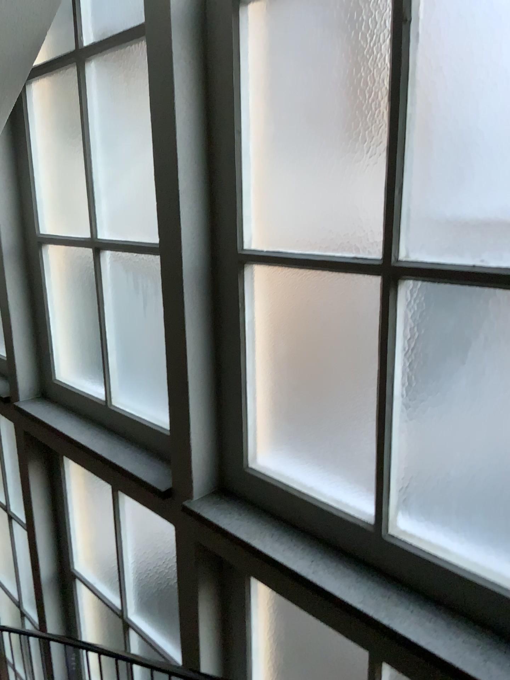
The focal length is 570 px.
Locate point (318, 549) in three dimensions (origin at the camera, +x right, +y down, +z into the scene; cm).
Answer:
(22, 73, 189)

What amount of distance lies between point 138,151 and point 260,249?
0.90m

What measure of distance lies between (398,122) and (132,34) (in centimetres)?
135

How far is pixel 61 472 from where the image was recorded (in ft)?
11.8

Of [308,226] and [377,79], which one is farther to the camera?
[308,226]

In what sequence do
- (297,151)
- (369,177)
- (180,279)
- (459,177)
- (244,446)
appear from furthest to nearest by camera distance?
(244,446) > (180,279) > (297,151) > (369,177) > (459,177)

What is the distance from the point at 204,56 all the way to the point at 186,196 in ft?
1.54

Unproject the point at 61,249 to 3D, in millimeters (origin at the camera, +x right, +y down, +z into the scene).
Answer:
(-1156, -497, 3389)

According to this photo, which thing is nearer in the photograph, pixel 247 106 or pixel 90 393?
pixel 247 106

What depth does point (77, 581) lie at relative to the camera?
12.7 ft

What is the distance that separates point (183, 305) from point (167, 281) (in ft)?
0.35

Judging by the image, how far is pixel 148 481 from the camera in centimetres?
241

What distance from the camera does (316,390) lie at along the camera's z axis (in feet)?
6.29

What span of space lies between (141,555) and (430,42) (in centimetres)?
280

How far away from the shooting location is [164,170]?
6.48ft

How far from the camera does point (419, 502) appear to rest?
1703mm

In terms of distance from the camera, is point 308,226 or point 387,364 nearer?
point 387,364

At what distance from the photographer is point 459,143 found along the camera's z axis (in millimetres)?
1398

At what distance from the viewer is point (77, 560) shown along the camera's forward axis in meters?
3.92

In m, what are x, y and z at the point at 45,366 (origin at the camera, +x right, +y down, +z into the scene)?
(-1.25, 0.20, 3.38)

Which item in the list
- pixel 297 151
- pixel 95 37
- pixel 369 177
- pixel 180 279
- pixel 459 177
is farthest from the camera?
pixel 95 37

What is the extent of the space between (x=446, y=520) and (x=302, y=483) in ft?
1.84

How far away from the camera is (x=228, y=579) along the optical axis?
2.45 meters
